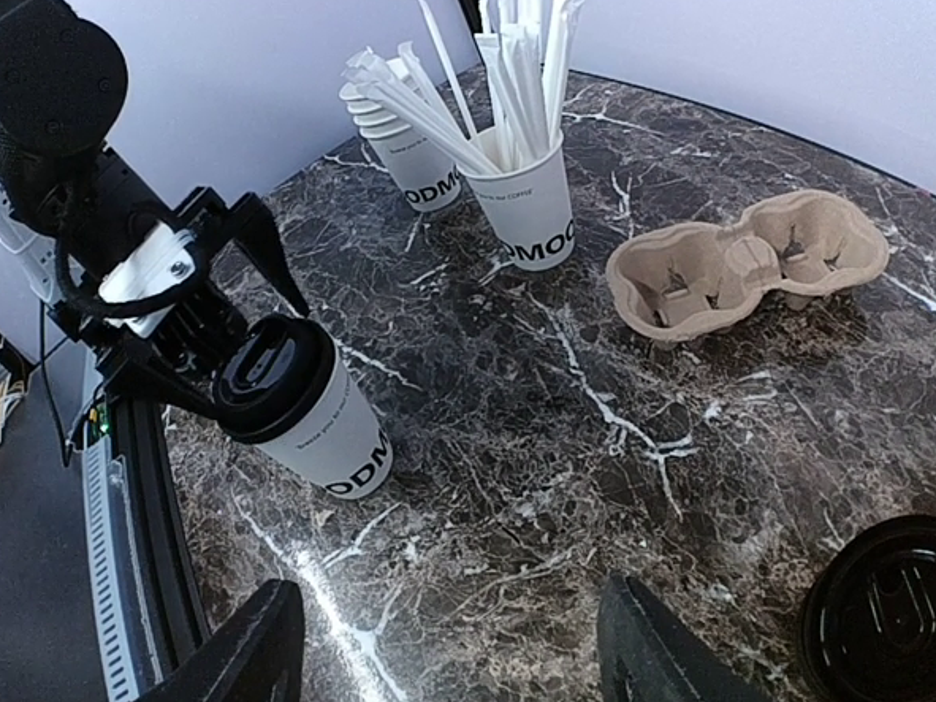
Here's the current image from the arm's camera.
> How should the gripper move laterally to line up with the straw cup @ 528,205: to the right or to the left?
right
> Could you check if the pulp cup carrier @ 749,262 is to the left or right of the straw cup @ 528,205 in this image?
right
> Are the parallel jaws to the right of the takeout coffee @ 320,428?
Yep.
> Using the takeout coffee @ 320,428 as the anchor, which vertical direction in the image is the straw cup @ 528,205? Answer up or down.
up
